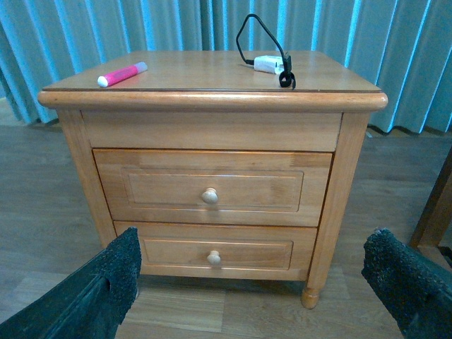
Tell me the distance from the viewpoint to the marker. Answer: 39.3 centimeters
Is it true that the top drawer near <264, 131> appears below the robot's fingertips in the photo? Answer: no
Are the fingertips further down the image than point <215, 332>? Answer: no
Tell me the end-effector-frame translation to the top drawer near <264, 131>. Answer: 4.5 centimeters right, then 7.9 centimeters down, then 30.0 centimeters forward
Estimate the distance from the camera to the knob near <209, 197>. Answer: 44.3 centimeters
